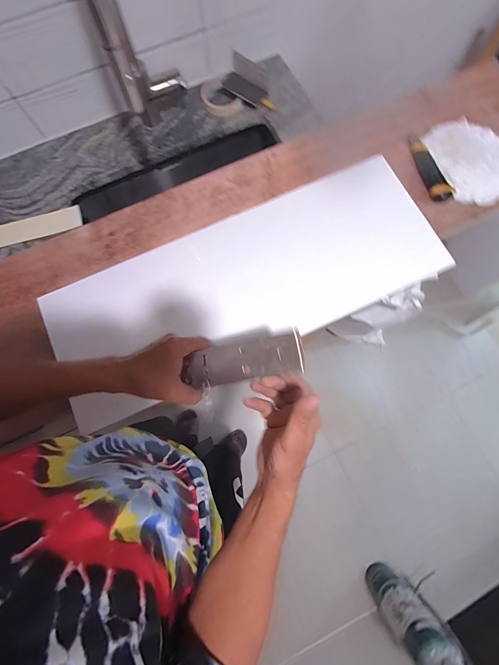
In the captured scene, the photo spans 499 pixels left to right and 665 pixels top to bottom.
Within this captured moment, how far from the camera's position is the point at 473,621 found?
1127 mm

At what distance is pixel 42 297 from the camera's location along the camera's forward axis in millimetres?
529

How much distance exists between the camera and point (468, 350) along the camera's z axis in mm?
1420

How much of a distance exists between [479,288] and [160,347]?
140.7cm

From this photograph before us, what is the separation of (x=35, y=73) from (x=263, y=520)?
0.83 m

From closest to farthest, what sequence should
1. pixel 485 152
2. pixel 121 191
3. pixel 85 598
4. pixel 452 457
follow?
1. pixel 85 598
2. pixel 485 152
3. pixel 121 191
4. pixel 452 457

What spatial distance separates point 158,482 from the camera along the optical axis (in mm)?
408

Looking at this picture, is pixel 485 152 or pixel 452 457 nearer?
pixel 485 152

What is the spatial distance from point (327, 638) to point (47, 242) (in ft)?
5.32

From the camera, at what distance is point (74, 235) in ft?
1.88

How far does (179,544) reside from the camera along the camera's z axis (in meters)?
0.37

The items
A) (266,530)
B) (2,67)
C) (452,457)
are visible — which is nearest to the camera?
(266,530)

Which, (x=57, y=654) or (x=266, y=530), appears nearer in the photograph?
(x=57, y=654)

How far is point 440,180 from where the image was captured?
581 millimetres

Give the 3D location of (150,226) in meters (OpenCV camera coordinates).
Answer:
(-0.195, -0.209, 0.573)

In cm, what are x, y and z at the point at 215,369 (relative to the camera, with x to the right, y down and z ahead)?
(-4.4, 4.8, 37.4)

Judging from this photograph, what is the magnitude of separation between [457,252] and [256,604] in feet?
4.61

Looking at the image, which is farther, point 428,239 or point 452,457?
point 452,457

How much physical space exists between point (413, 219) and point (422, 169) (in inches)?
4.35

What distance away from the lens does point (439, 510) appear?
1.36m

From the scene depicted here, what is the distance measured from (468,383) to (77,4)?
1832 mm

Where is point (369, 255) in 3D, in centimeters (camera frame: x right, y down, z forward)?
(23.1, -14.7, 55.8)

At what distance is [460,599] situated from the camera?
117.0cm
